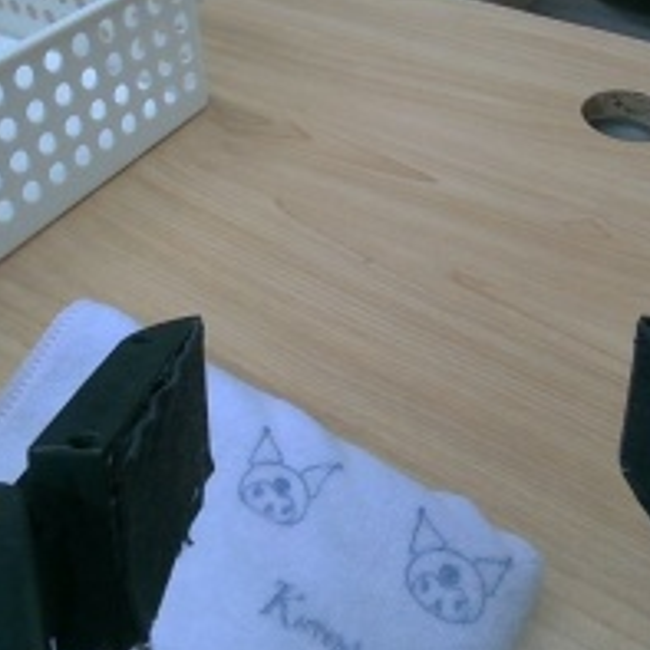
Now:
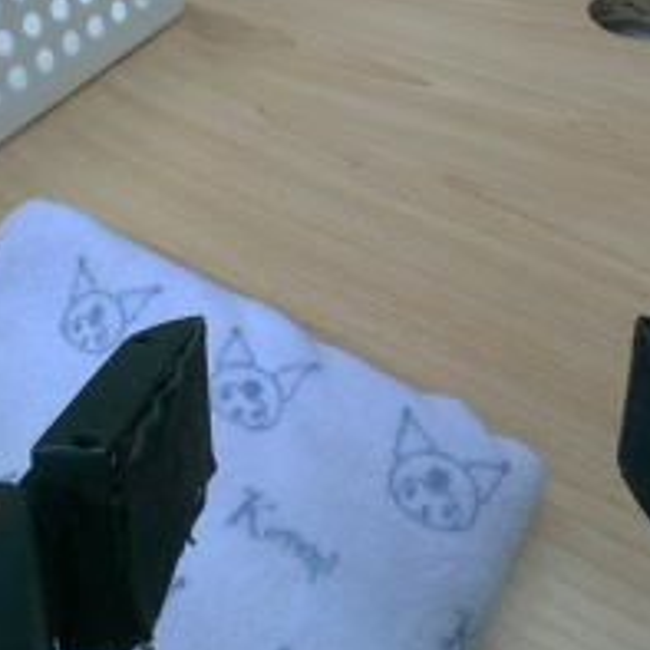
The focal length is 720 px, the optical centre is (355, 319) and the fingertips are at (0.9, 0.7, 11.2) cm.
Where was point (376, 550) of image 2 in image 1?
[394, 639]
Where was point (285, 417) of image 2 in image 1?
[312, 513]
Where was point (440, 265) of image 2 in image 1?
[447, 360]
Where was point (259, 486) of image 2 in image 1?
[289, 579]
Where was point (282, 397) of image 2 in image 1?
[308, 494]
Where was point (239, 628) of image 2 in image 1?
out of view
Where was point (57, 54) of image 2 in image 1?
[93, 149]
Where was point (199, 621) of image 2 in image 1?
out of view
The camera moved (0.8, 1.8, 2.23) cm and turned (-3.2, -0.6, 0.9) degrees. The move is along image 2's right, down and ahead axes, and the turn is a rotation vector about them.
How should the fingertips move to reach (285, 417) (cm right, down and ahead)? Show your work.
In image 1: (312, 513)
Lens distortion: small
Without the rotation = (312, 513) rotated by (3.2, 0.6, -0.9) degrees = (323, 471)
Disparity in y = 471 − 417 = 54 px
Pixels from centre = 471 − 319 = 152 px
Depth = (focal length × move down − pixels from centre × move ahead) ÷ disparity = (720 × 1.8 − 152 × 2.23) ÷ 54 = (1296 − 338.96) ÷ 54 = 957.04 ÷ 54 = 17.7 cm
Right of the camera = (x − centre x) × depth ÷ focal length = (285 − 355) × 17.7 ÷ 720 = -1.7 cm
Down from the camera = (y − centre y) × depth ÷ focal length = (417 − 319) × 17.7 ÷ 720 = 2.4 cm
From the fingertips = (right, down, depth) − fingertips = (-1.7, 2.4, 17.7) − (0.9, 0.7, 11.2) = (-2.6, 1.7, 6.5) cm
Between the fingers? no
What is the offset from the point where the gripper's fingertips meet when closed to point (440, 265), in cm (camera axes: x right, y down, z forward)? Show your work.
In image 1: (447, 360)
Lens distortion: small
Without the rotation = (447, 360) rotated by (3.2, 0.6, -0.9) degrees = (455, 318)
Disparity in y = 318 − 265 = 53 px
Pixels from centre = 318 − 319 = -1 px
Depth = (focal length × move down − pixels from centre × move ahead) ÷ disparity = (720 × 1.8 − (-1) × 2.23) ÷ 53 = (1296 − (-2.23)) ÷ 53 = 1298.23 ÷ 53 = 24.5 cm
Right of the camera = (x − centre x) × depth ÷ focal length = (440 − 355) × 24.5 ÷ 720 = 2.9 cm
Down from the camera = (y − centre y) × depth ÷ focal length = (265 − 319) × 24.5 ÷ 720 = -1.8 cm
From the fingertips = (right, down, depth) − fingertips = (2.9, -1.8, 24.5) − (0.9, 0.7, 11.2) = (2.0, -2.5, 13.3) cm
Between the fingers? no
